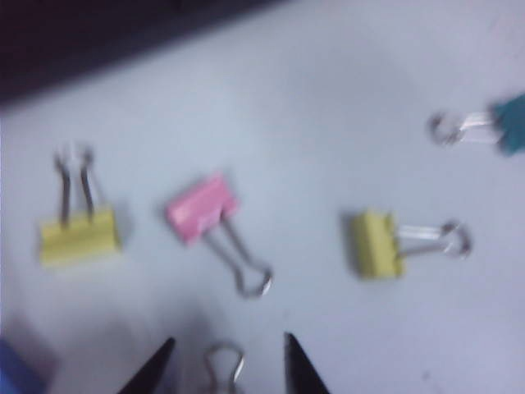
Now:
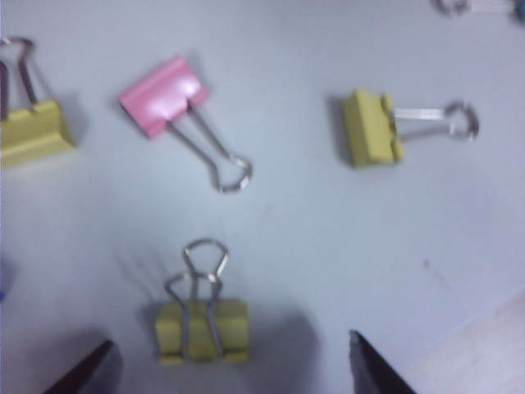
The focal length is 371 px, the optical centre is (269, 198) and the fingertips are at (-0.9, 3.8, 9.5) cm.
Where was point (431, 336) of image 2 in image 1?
out of view
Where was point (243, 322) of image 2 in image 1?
out of view
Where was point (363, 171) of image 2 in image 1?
[370, 282]
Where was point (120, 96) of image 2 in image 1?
[167, 209]
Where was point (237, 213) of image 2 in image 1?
[256, 317]
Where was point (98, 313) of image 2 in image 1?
out of view
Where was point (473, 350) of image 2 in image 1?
out of view
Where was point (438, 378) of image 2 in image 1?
out of view
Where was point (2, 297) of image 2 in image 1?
[42, 387]
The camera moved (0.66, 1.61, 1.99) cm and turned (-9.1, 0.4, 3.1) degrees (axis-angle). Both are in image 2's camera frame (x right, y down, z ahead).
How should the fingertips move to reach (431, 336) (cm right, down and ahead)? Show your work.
Same point in image 1: out of view, so can't triangulate
Depth ≈ 11.4 cm
Right of the camera = (x − centre x) × depth ÷ focal length = (431 − 269) × 11.4 ÷ 371 = 5.0 cm
Down from the camera = (y − centre y) × depth ÷ focal length = (336 − 198) × 11.4 ÷ 371 = 4.2 cm
Offset = (right, down, depth) − fingertips = (5.0, 4.2, 11.4) − (-0.9, 3.8, 9.5) = (5.9, 0.4, 1.9) cm
If I closed now, would that point be between the fingertips? no
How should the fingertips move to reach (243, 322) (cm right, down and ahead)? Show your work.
Same point in image 1: out of view, so can't triangulate
Depth ≈ 10.5 cm
Right of the camera = (x − centre x) × depth ÷ focal length = (243 − 269) × 10.5 ÷ 371 = -0.7 cm
Down from the camera = (y − centre y) × depth ÷ focal length = (322 − 198) × 10.5 ÷ 371 = 3.5 cm
Offset = (right, down, depth) − fingertips = (-0.7, 3.5, 10.5) − (-0.9, 3.8, 9.5) = (0.2, -0.3, 1.0) cm
If I closed now, would that point be between the fingertips? maybe
